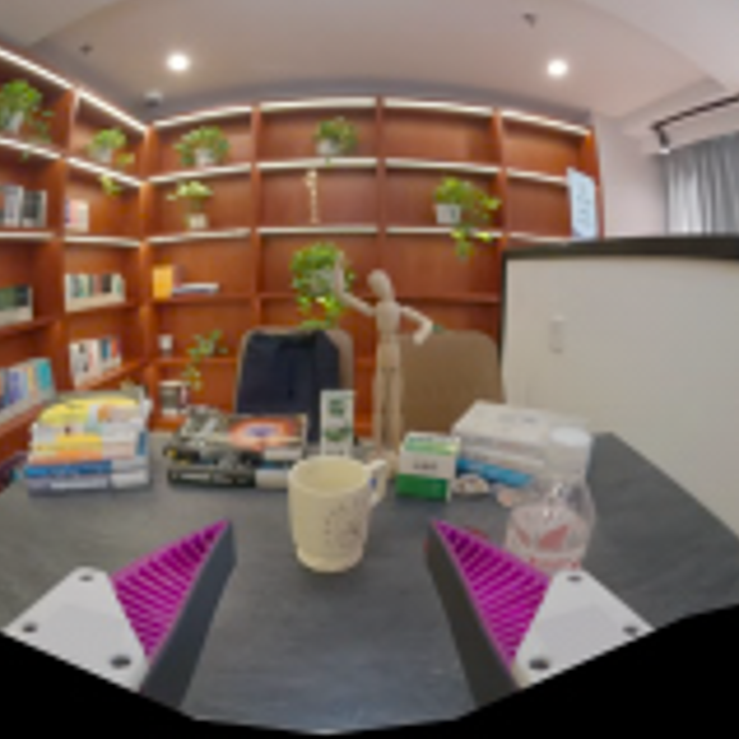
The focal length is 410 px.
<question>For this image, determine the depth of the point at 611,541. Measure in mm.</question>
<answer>approximately 443 mm</answer>
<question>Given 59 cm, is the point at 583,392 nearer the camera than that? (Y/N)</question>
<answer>N</answer>
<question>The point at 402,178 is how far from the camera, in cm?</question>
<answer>approximately 244 cm</answer>
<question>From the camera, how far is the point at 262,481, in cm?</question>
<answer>approximately 61 cm</answer>
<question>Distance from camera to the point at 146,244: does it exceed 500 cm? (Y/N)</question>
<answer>N</answer>
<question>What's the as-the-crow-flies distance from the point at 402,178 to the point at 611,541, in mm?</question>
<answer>approximately 2479 mm</answer>
